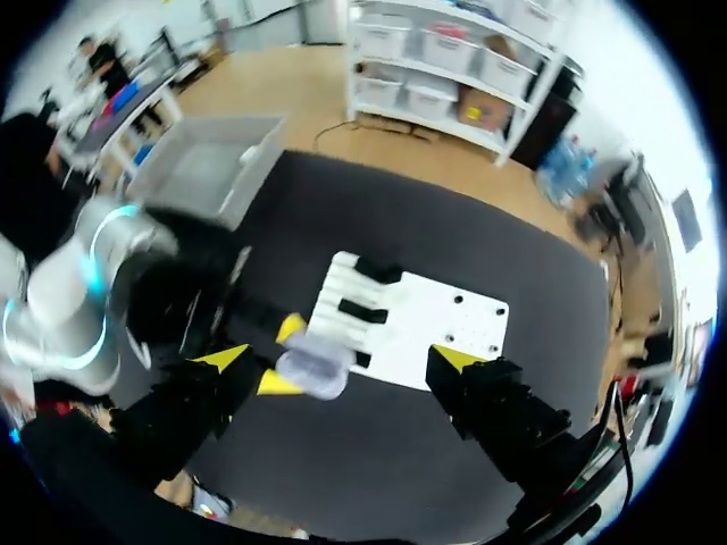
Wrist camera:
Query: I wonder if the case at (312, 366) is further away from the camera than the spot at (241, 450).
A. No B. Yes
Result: A
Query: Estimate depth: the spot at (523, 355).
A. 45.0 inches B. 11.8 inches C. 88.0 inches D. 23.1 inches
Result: B
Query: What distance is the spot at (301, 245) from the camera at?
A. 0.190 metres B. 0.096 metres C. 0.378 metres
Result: C
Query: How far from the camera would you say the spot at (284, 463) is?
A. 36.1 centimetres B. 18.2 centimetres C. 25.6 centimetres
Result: C
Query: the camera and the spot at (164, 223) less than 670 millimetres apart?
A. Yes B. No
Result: A
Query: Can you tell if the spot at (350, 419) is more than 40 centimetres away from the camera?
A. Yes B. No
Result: B
